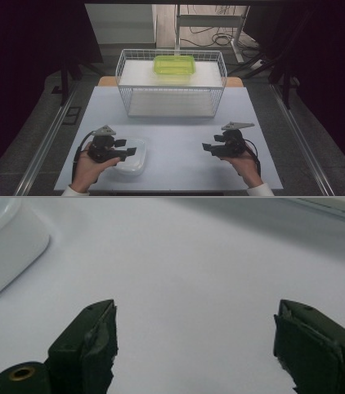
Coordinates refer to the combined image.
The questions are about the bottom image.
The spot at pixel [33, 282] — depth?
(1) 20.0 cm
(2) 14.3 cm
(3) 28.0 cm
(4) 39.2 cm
(3) 28.0 cm

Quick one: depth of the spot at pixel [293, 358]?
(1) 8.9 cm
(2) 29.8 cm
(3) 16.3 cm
(1) 8.9 cm

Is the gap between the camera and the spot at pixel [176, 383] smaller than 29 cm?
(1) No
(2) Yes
(2) Yes

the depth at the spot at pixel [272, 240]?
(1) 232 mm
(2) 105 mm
(1) 232 mm

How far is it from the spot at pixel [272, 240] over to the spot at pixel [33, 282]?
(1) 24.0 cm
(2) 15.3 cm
(1) 24.0 cm

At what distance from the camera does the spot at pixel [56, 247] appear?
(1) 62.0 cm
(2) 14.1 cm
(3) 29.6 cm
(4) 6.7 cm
(3) 29.6 cm

